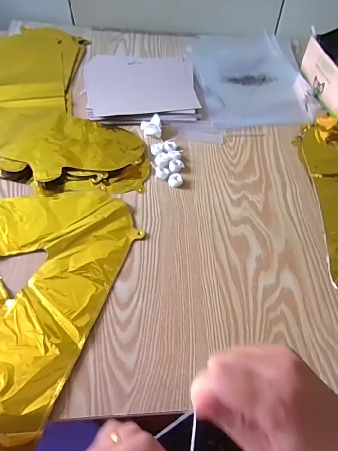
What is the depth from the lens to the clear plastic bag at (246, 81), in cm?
67.3
